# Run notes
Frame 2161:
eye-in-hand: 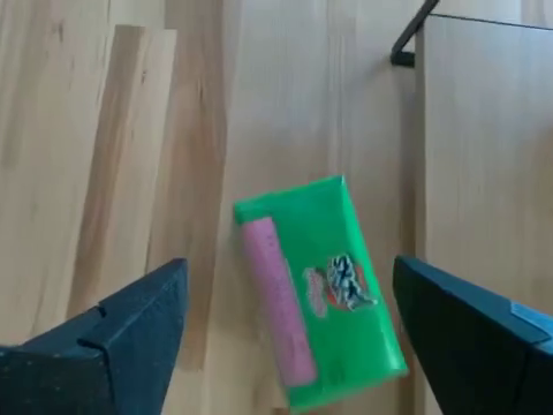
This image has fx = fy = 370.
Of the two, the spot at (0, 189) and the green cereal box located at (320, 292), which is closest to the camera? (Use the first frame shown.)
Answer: green cereal box located at (320, 292)
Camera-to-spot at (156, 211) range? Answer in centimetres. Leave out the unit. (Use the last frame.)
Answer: 24.1
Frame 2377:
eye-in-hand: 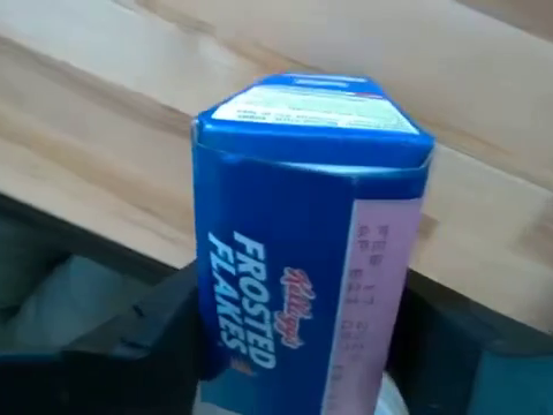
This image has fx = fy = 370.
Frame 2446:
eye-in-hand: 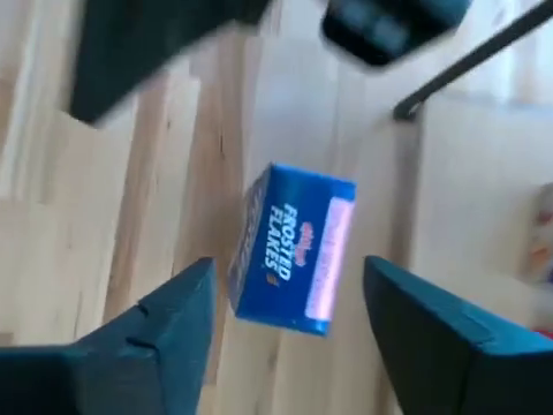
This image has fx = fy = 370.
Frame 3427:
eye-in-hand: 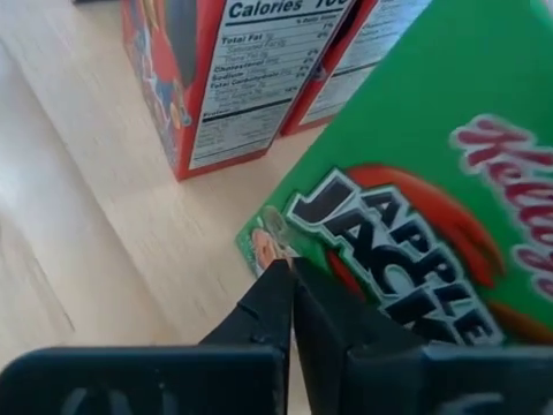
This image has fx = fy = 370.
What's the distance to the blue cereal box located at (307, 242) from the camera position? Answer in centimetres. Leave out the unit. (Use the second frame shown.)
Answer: 6.2
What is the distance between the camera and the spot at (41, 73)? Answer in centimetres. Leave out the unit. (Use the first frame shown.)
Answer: 24.7
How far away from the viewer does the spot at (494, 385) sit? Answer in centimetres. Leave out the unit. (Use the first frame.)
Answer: 6.9
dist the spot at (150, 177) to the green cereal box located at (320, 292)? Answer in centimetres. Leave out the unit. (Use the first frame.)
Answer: 15.1
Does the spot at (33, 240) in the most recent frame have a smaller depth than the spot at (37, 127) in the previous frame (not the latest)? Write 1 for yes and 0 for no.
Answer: 1
